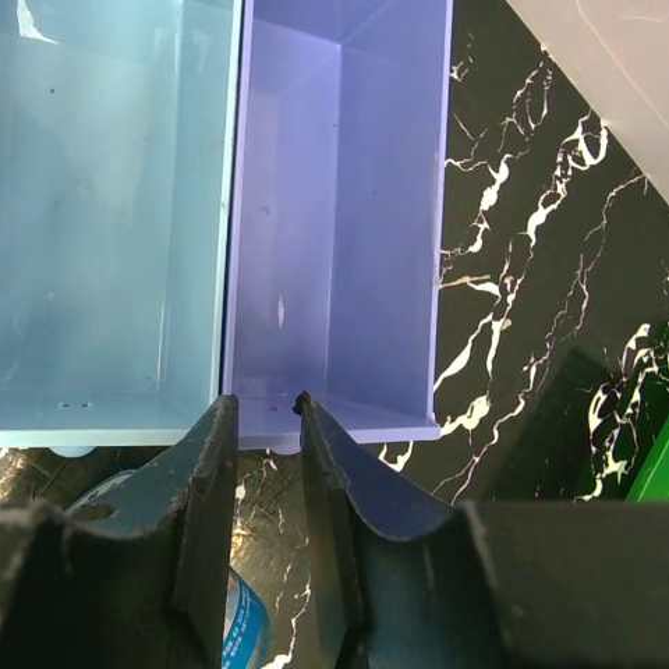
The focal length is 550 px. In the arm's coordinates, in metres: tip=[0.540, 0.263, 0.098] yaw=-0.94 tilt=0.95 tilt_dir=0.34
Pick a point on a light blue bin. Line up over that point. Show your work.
Light blue bin: at (85, 124)
Where the gripper would land: (194, 392)
Gap right in the image ≈ -0.043 m
Gap up in the image ≈ 0.103 m
Image right, in the arm's axes = (cos(yaw), sin(yaw)) = (cos(-0.94), sin(-0.94)) = (0.590, -0.808)
Image up, in the arm's axes = (-sin(yaw), cos(yaw)) = (0.808, 0.590)
Move = gap right × image right + gap up × image up = -0.043 × (0.590, -0.808) + 0.103 × (0.808, 0.590) = (0.058, 0.096) m
New position = tip + move = (0.540, 0.263) + (0.058, 0.096) = (0.598, 0.359) m
Distance to move = √(0.058² + 0.096²) = 0.112 m
Lined up before the move (within 0.02 m)? 0.112 ≥ 0.02, so no
